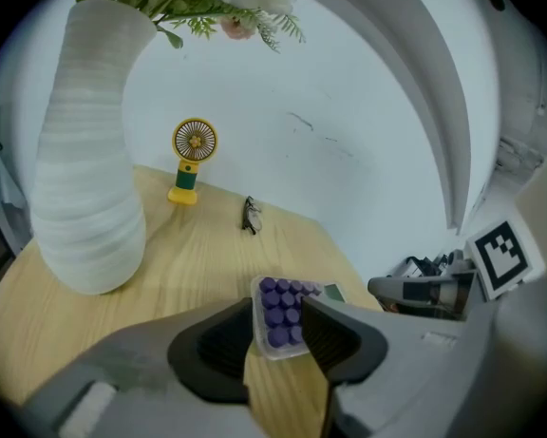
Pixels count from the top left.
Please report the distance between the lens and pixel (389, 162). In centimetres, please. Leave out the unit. 44.2
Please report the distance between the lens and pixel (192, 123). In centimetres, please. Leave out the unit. 18.6
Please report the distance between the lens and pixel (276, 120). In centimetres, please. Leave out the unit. 30.6
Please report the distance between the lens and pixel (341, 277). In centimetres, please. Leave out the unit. 27.7
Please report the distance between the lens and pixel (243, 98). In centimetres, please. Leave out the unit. 26.3
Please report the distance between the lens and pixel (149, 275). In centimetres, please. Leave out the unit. 11.4
